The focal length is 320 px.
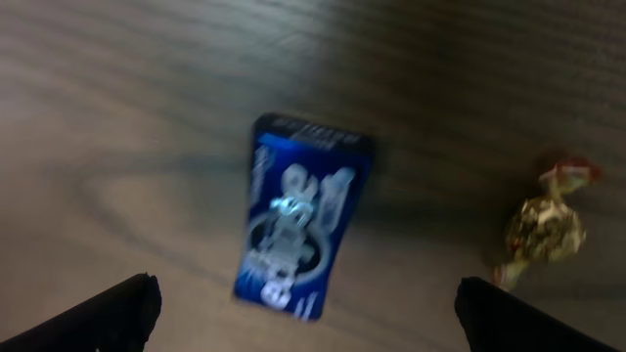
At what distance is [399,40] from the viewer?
10.1 cm

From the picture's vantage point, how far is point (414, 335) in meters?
0.151

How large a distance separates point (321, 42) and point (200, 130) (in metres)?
0.056

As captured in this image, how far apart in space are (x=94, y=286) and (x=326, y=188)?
14.9cm

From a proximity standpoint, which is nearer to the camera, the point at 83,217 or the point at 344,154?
the point at 344,154

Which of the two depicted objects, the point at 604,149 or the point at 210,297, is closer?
the point at 604,149

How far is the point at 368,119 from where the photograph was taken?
0.113 metres

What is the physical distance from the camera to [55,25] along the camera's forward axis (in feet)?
0.374

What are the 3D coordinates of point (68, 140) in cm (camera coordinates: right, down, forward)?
(-10.1, -1.6, 13.3)

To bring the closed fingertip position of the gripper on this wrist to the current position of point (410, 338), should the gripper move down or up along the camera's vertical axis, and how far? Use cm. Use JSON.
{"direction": "down", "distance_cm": 4.6}

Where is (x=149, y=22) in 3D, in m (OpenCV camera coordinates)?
(-0.055, -0.054, 0.109)

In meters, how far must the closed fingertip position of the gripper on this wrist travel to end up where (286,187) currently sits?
0.029

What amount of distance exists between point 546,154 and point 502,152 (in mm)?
14

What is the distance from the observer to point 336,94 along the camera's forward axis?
110 millimetres

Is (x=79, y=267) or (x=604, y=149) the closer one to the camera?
(x=604, y=149)

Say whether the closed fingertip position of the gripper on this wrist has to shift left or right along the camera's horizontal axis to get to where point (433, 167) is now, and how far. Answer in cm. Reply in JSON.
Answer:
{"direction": "right", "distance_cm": 4.4}

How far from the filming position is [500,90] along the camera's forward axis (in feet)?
0.338

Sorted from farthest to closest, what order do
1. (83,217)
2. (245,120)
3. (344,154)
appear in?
(83,217)
(245,120)
(344,154)

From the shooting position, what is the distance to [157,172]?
13.4 cm

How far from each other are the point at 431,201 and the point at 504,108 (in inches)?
1.59

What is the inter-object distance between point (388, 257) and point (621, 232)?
0.276 feet

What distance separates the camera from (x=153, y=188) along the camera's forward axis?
13.7 centimetres

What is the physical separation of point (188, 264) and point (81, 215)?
0.055 meters

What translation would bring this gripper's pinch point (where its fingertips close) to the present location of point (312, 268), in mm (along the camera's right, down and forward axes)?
(0, 1, 13)

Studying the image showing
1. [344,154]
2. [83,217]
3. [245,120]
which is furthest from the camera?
[83,217]

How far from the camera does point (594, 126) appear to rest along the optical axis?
0.340 ft

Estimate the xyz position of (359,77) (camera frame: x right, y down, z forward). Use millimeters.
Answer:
(16, -34, 107)
